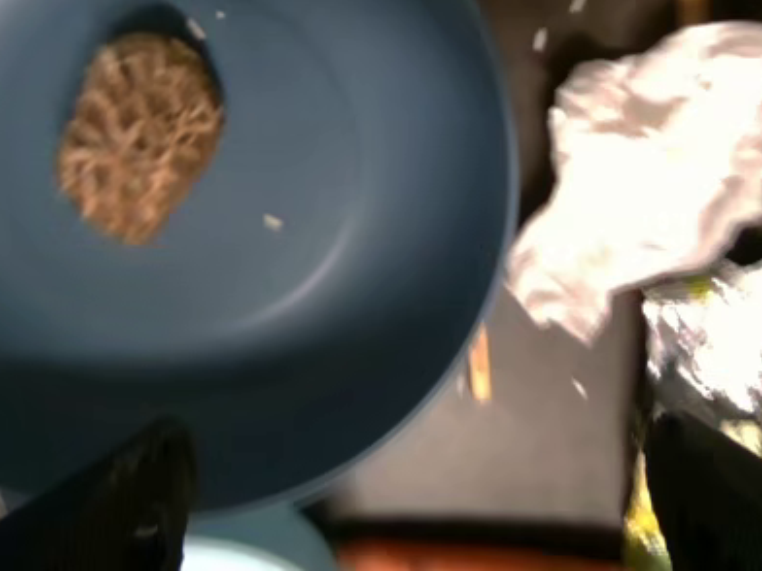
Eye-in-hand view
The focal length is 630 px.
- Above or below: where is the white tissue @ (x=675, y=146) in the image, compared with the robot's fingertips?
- above
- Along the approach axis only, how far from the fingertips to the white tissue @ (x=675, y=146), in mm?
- 110 millimetres
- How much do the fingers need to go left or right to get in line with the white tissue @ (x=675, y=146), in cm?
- right: 8 centimetres
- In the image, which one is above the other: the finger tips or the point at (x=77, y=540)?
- the finger tips
